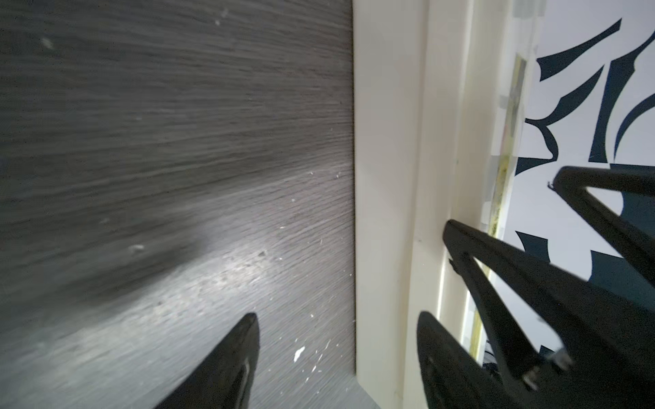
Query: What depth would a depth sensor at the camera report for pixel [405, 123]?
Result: 13.4 cm
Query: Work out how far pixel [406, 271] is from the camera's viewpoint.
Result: 15.4 cm
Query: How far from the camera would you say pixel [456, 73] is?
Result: 10.9 cm
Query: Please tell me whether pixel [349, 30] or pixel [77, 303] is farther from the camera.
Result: pixel [349, 30]
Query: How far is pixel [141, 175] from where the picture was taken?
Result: 9.2 cm
